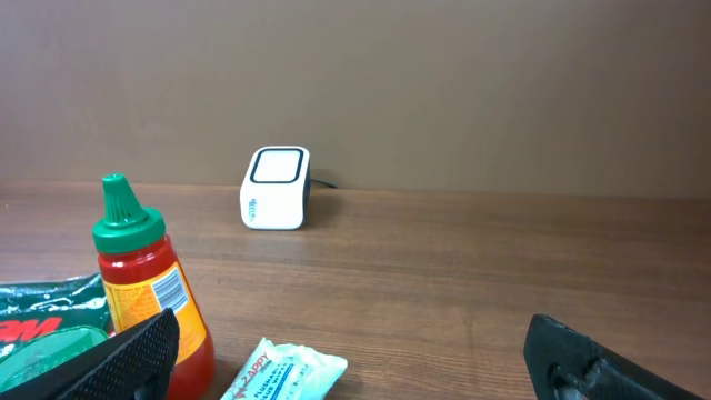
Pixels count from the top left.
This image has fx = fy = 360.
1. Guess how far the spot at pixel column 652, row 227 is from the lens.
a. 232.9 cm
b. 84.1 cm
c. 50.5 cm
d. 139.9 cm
c. 50.5 cm
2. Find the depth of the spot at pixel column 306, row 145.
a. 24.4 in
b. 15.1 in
a. 24.4 in
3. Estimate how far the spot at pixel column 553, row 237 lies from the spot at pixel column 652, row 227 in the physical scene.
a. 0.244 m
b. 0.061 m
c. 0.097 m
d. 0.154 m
d. 0.154 m
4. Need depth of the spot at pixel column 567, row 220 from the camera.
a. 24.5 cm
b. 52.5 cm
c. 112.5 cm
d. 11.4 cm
b. 52.5 cm
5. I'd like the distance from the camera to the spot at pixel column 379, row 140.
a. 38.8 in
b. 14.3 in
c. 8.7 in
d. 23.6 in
d. 23.6 in
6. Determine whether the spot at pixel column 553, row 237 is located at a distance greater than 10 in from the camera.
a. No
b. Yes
b. Yes
